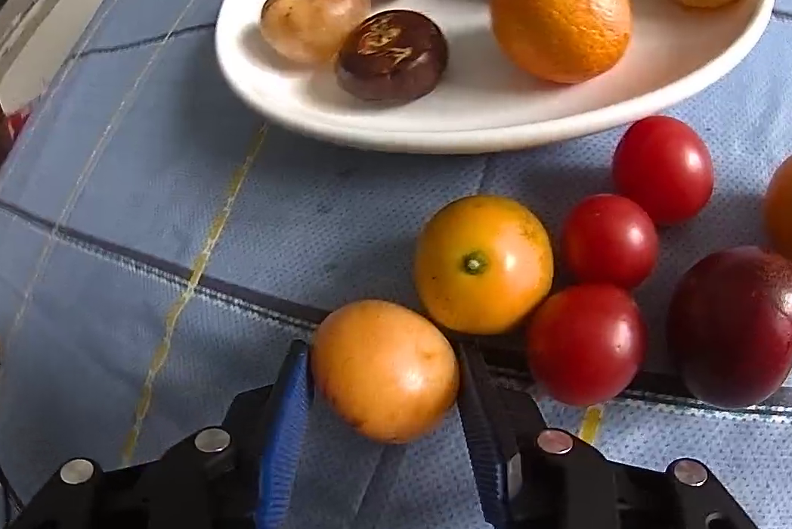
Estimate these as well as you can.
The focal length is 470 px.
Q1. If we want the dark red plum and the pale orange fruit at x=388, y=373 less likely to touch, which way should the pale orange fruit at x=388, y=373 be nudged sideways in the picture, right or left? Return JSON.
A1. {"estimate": "left"}

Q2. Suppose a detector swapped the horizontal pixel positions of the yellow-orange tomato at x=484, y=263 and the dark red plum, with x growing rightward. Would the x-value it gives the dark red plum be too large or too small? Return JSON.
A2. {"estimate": "too small"}

